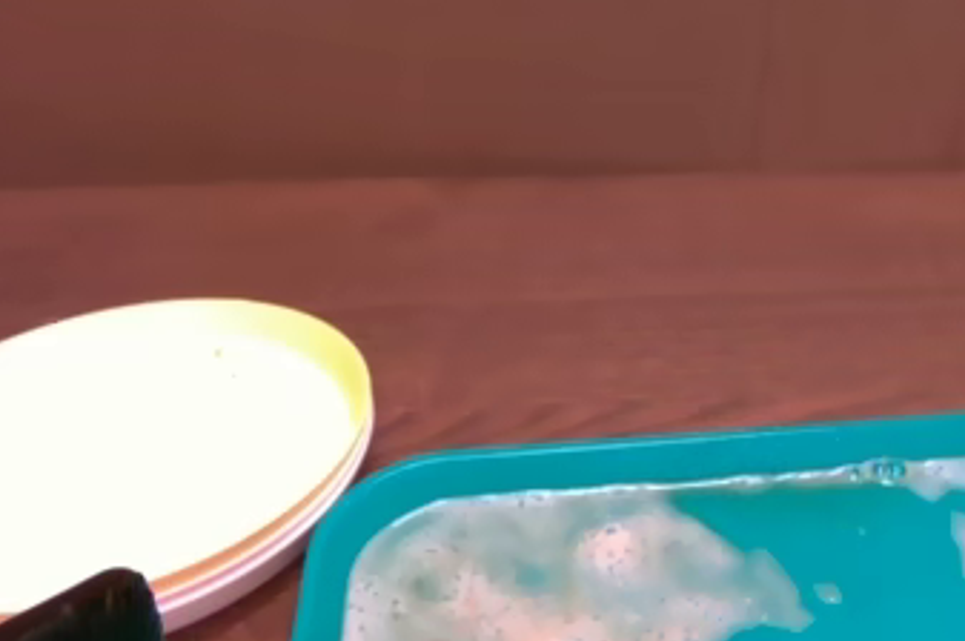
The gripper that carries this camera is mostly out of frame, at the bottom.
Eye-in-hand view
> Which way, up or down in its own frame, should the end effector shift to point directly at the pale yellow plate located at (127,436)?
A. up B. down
B. down
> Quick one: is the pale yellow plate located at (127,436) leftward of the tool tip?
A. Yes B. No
A. Yes
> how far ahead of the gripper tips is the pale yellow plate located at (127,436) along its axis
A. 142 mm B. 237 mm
B. 237 mm
